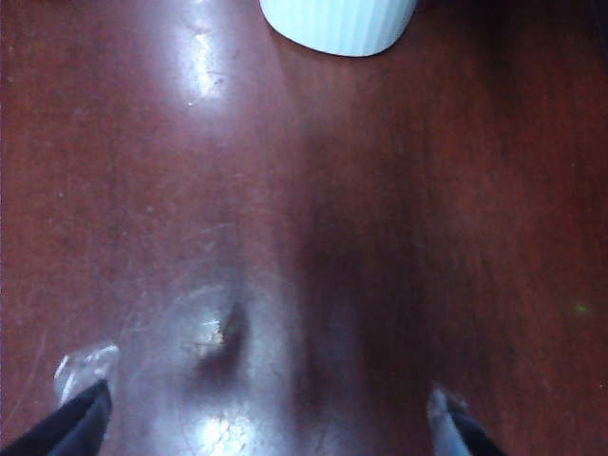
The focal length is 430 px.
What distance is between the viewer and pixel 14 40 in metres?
0.235

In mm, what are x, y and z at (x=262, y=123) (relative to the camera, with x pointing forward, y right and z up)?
(232, -26, 57)

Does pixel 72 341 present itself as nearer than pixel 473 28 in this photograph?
Yes

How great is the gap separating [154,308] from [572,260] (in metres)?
0.217

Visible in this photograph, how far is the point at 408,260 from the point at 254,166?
9.5 cm

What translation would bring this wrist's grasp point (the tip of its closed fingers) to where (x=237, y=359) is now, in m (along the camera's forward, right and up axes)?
(0.099, -0.026, -0.020)

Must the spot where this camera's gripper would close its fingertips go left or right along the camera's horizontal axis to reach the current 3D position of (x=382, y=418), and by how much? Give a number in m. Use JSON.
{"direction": "right", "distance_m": 0.046}

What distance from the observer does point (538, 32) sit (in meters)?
0.247

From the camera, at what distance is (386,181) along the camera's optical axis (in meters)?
0.230

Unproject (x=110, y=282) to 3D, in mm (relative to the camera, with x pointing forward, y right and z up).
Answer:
(217, -101, -26)

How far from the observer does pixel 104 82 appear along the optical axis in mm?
233

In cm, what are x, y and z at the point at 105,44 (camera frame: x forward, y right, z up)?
(23.6, -11.2, 10.2)

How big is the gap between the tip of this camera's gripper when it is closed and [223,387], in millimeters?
106

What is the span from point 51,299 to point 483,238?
222 millimetres

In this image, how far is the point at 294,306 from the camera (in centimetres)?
21.8

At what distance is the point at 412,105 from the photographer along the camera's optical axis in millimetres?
237

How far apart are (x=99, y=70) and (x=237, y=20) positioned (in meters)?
0.080

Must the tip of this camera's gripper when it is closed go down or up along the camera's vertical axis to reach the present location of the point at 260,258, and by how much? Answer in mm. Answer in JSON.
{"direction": "up", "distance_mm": 29}

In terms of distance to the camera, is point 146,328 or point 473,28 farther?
point 473,28

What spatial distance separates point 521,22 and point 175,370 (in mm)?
267

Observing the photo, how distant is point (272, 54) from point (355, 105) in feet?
0.179

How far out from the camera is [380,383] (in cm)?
21.3

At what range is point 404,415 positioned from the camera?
211 mm

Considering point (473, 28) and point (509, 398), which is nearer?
point (509, 398)

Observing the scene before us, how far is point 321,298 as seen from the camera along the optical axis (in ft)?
0.719
